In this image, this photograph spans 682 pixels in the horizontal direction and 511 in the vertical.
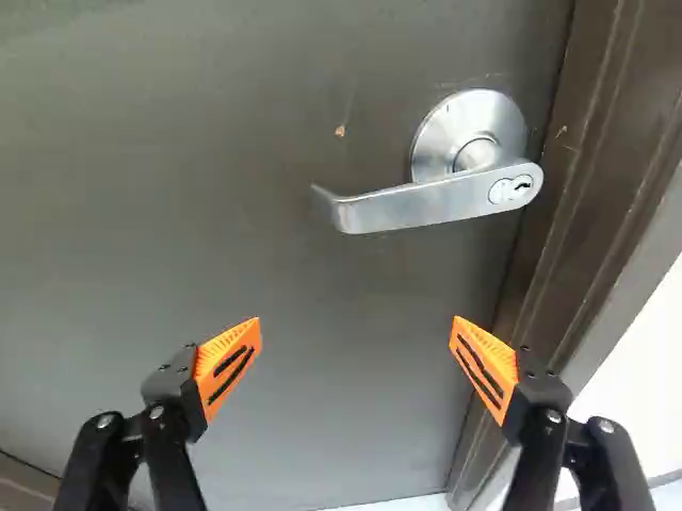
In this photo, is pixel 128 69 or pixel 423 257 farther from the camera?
pixel 423 257

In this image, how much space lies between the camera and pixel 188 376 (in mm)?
117

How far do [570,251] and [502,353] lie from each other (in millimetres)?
109

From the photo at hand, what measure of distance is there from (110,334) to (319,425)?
0.959 feet

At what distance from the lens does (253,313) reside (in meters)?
0.264

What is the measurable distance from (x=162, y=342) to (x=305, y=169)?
0.247 meters

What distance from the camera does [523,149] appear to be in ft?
0.608

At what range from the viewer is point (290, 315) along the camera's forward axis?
269mm

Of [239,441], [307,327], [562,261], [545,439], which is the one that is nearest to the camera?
[545,439]

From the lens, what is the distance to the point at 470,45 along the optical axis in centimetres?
15.6

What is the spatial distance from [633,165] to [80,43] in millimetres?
325

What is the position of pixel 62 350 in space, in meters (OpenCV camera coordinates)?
(-0.321, 0.093, 0.274)

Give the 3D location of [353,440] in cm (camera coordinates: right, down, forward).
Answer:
(0.6, 28.2, 41.2)

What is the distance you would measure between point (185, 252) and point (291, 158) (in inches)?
4.95

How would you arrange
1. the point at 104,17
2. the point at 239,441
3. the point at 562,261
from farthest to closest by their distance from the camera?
1. the point at 239,441
2. the point at 562,261
3. the point at 104,17

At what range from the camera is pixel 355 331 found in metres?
0.289

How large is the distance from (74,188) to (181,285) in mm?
106

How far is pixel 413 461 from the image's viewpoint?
0.478m

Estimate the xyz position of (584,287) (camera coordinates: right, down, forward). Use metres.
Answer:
(0.168, 0.015, 0.179)

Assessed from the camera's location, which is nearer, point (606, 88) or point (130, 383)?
point (606, 88)

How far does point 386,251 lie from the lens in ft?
0.774

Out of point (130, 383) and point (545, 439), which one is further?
point (130, 383)

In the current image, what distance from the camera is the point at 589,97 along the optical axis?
14.7cm
